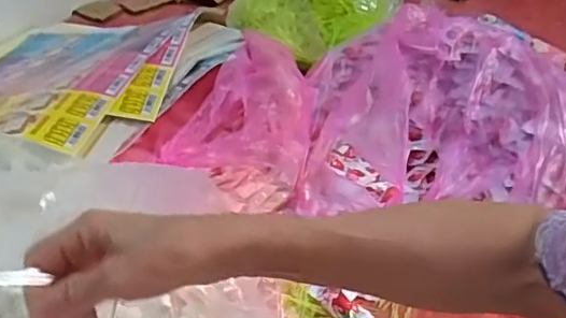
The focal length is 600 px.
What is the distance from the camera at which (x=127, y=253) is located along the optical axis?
0.33 meters

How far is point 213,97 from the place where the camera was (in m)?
0.67

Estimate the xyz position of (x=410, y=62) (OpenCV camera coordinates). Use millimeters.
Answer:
(152, -114, 717)

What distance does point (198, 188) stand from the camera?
0.58 meters

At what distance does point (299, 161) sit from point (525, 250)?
0.29 m

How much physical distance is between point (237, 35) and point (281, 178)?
271 mm

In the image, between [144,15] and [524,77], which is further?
[144,15]

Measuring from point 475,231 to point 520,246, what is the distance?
2.9 centimetres

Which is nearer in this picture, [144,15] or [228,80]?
[228,80]

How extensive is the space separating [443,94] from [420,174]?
120 mm

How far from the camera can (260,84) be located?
67.6 centimetres

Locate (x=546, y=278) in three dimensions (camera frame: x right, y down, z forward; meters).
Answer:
(0.157, 0.071, 0.354)

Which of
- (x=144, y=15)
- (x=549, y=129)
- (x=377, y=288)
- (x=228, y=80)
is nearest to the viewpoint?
(x=377, y=288)

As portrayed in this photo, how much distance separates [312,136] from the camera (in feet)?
2.18

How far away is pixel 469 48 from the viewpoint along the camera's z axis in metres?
0.73

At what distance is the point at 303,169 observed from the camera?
613mm

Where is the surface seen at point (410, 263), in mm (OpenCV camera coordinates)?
(78, 64, 366)

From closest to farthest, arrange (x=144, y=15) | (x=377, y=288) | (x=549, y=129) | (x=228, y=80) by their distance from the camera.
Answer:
(x=377, y=288) < (x=549, y=129) < (x=228, y=80) < (x=144, y=15)

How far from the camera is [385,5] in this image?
0.74 meters

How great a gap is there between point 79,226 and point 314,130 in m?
0.36

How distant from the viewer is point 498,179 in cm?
59.5

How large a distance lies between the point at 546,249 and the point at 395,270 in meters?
0.09
